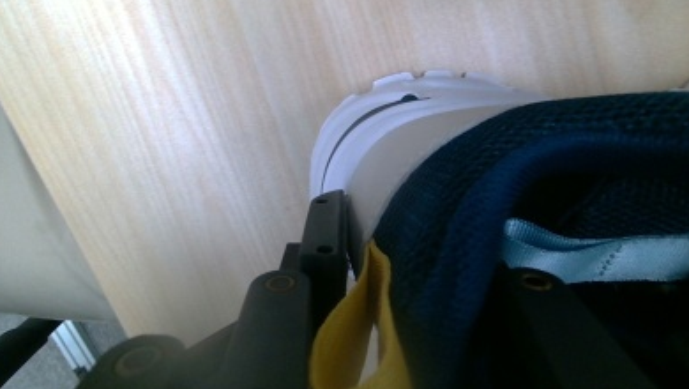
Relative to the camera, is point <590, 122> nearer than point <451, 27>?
yes

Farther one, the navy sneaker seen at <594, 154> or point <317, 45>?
point <317, 45>

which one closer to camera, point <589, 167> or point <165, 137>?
point <589, 167>

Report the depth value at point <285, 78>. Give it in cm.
14.5 cm

